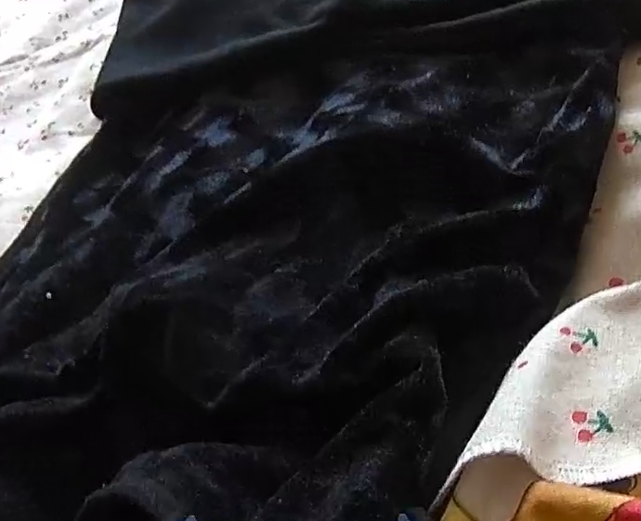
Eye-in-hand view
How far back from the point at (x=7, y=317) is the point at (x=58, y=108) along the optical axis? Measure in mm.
180 millimeters
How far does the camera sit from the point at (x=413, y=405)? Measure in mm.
189 millimeters
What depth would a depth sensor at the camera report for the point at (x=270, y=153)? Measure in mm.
344 millimeters
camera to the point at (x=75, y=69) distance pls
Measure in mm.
542 millimeters
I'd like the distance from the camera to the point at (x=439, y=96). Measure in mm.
306 millimeters
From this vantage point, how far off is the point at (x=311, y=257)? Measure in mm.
269 millimeters
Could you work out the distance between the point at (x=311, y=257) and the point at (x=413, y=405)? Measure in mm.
95 millimeters
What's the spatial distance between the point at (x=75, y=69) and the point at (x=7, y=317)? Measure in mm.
291 millimeters
